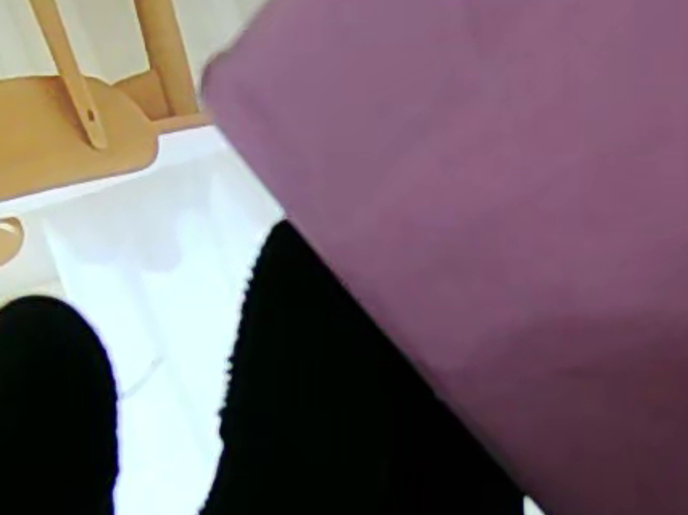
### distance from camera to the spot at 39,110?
About 43.5 centimetres.

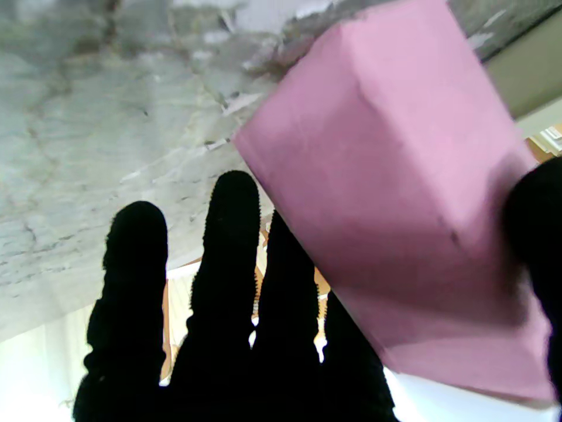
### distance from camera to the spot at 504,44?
About 17.7 centimetres.

